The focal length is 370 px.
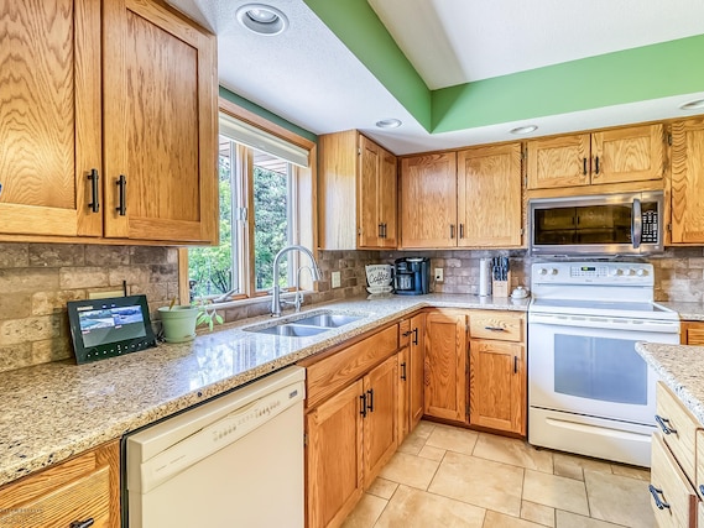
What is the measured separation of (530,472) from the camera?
2.06 m

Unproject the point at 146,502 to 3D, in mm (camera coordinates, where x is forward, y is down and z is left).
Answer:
(851, 535, 459)

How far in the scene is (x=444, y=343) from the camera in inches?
102

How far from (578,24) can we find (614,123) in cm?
78

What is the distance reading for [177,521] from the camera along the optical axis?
0.92 metres

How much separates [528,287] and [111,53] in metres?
2.82

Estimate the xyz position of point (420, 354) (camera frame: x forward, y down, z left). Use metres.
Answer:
(2.59, 0.63, -0.48)

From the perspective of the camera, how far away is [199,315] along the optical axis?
167cm

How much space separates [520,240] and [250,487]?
228cm

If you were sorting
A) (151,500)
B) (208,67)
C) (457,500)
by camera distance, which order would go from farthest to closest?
(457,500)
(208,67)
(151,500)

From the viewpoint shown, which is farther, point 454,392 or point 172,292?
point 454,392

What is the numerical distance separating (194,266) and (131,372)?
0.77m

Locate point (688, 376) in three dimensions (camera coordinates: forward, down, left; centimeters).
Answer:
(99, 31, -93)

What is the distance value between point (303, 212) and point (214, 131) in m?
1.12

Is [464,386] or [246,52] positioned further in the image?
[464,386]

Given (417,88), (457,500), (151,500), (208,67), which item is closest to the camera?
(151,500)

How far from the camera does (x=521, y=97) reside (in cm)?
220

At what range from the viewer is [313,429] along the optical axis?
4.74 ft

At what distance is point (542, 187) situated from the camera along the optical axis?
253cm

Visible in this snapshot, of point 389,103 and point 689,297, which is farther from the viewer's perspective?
point 689,297

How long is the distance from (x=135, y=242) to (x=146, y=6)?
760 mm

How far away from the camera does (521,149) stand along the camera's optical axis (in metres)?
2.61

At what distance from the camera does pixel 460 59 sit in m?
2.10
